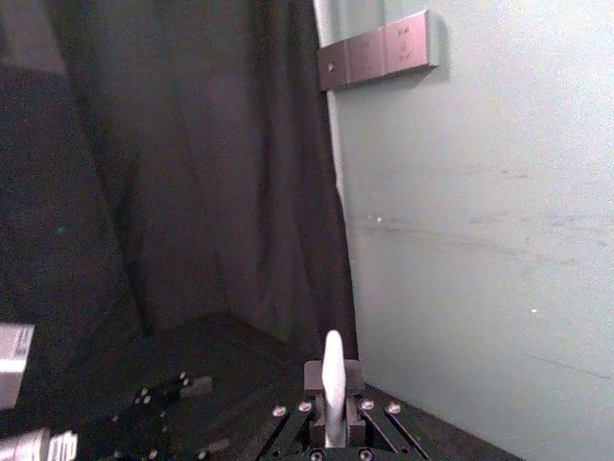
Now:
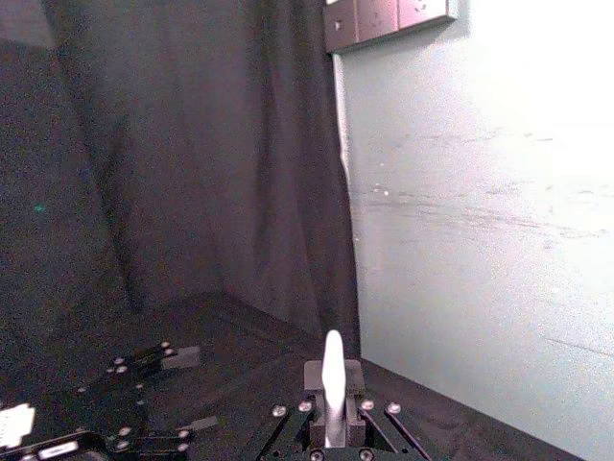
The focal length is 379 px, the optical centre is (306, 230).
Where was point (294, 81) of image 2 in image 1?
[291, 117]
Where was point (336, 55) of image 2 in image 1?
[329, 92]
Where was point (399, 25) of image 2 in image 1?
[387, 70]
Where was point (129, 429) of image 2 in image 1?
[156, 452]
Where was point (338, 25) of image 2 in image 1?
[331, 67]
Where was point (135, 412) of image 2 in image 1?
[161, 438]
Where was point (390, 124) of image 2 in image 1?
[381, 157]
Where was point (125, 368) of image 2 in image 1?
[149, 398]
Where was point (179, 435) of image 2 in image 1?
[199, 457]
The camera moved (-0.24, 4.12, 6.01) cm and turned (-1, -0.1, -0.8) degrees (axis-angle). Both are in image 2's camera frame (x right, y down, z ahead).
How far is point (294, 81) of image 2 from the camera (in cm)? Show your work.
Match in image 1: (291, 117)
Lens distortion: small
With the camera's turn undone = (291, 117) rotated by (1, 0.1, 0.8) degrees = (293, 110)
Shift in y = 110 - 81 = 29 px
Pixels from centre = 110 - 230 = -120 px
Depth = (focal length × move down - pixels from centre × move ahead) / shift = (379 × 4.12 - (-120) × 6.01) / 29 = (1561.48 - (-721.2)) / 29 = 2282.68 / 29 = 78.7 cm
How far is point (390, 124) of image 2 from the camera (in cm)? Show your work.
Match in image 1: (381, 157)
Lens distortion: small
With the camera's turn undone = (381, 157) rotated by (1, 0.1, 0.8) degrees = (383, 151)
Shift in y = 151 - 124 = 27 px
Pixels from centre = 151 - 230 = -79 px
Depth = (focal length × move down - pixels from centre × move ahead) / shift = (379 × 4.12 - (-79) × 6.01) / 27 = (1561.48 - (-474.79)) / 27 = 2036.27 / 27 = 75.4 cm
